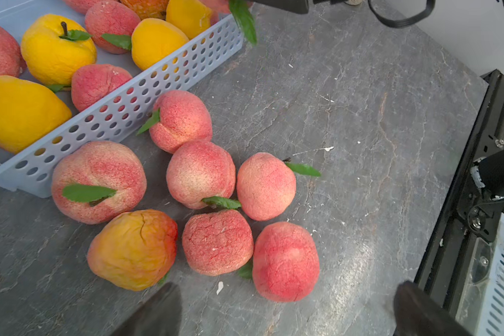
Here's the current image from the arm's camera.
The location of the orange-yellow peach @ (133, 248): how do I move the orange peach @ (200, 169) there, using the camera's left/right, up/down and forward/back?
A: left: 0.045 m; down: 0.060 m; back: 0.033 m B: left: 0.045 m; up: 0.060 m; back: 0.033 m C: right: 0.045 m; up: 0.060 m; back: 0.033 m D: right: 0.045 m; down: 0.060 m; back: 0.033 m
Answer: A
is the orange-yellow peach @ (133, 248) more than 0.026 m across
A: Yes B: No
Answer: A
